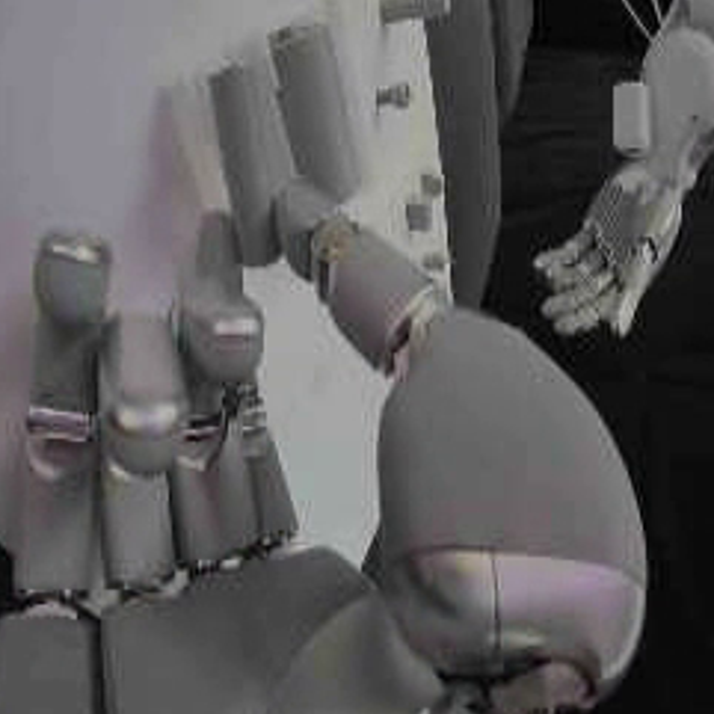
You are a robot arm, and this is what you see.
The depth at the spot at (161,105) is 10.2 cm.
The spot at (161,134) lies at roughly 10.5 cm from the camera.
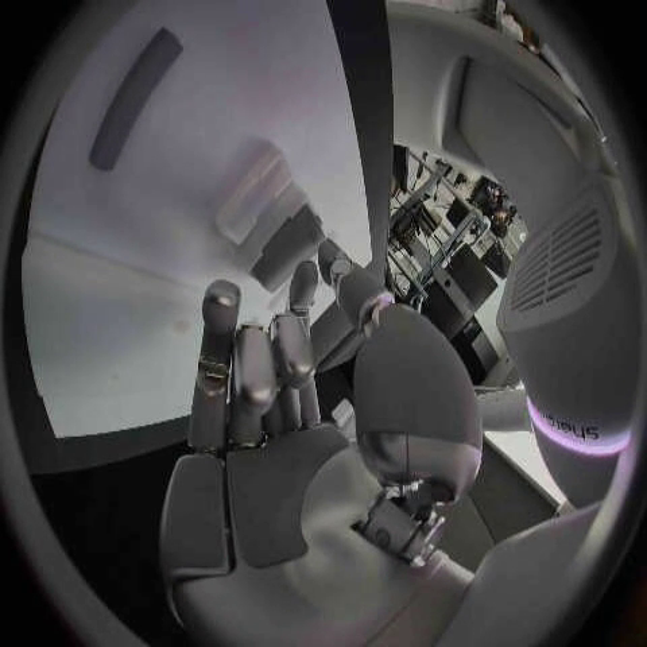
The depth at the spot at (360,255) is 28.8 cm.
The spot at (161,320) lies at roughly 11.8 cm from the camera.
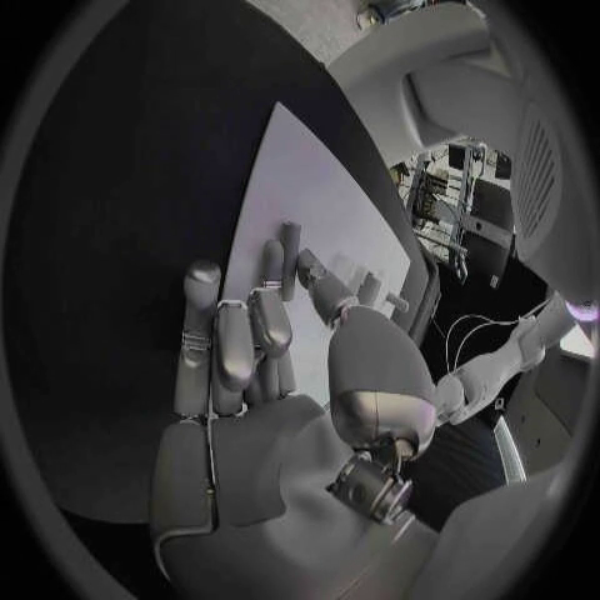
The depth at the spot at (444,354) is 163.1 cm.
The spot at (410,264) lies at roughly 35.6 cm from the camera.
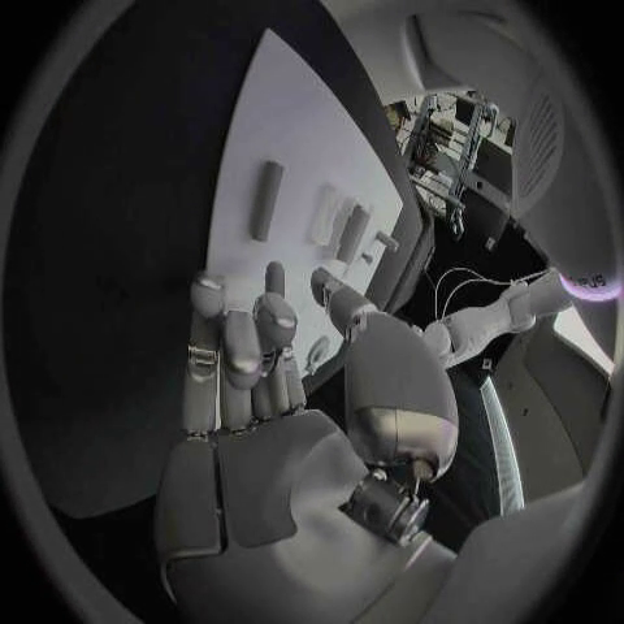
The depth at the spot at (458,220) is 82.9 cm.
The spot at (189,312) lies at roughly 13.3 cm from the camera.
